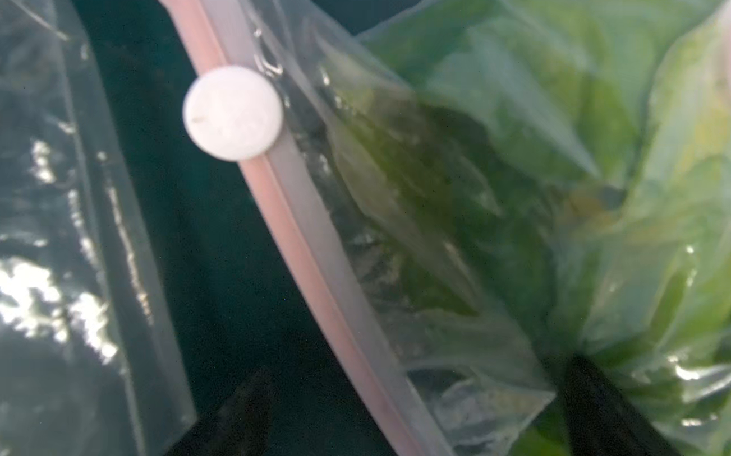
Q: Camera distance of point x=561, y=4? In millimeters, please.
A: Close to 71 mm.
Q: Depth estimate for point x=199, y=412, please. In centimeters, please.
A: Its depth is about 11.0 cm.
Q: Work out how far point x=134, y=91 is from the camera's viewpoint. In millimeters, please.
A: Roughly 98 mm from the viewpoint.
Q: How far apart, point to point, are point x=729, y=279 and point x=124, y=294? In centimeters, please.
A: I get 13.8 cm.
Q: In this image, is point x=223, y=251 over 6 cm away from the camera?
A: yes
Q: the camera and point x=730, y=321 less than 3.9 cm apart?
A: no
